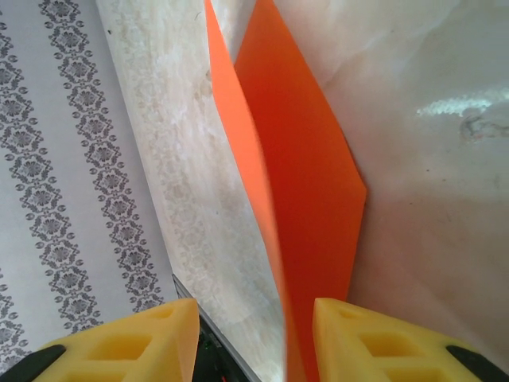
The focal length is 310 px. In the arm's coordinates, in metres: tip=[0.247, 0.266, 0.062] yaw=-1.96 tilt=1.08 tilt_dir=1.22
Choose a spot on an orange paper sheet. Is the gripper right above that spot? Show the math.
Orange paper sheet: at (303, 183)
Going straight down, the gripper lands at: (381, 258)
Offset right in the image ~ -0.038 m
Offset up in the image ~ 0.017 m
Image right, in the arm's axes = (cos(yaw), sin(yaw)) = (cos(-1.96), sin(-1.96)) = (-0.379, -0.925)
Image up, in the arm's axes = (-sin(yaw), cos(yaw)) = (0.925, -0.379)
Move = offset right * image right + offset up * image up = -0.038 * (-0.379, -0.925) + 0.017 * (0.925, -0.379) = (0.030, 0.029) m
Target = tip + move = (0.247, 0.266) + (0.030, 0.029) = (0.277, 0.295) m
Distance to move = sqrt(0.030**2 + 0.029**2) = 0.042 m
Lined up (within 0.02 m)? 0.042 >= 0.02, so no
